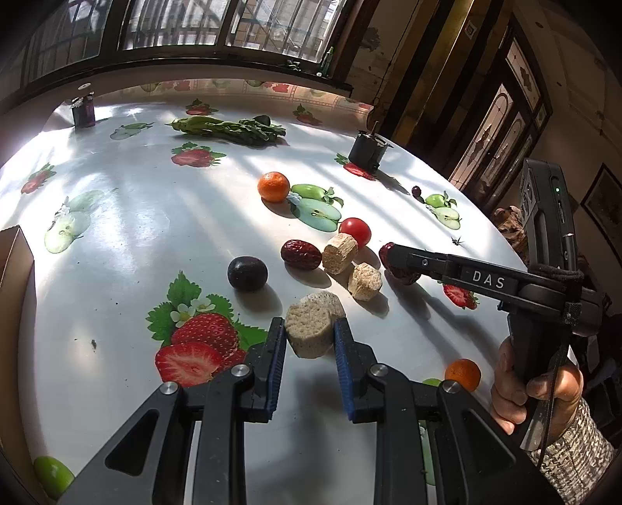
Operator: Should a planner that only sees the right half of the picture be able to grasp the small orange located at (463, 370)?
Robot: yes
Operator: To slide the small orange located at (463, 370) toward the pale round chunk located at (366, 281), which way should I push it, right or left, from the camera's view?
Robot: left
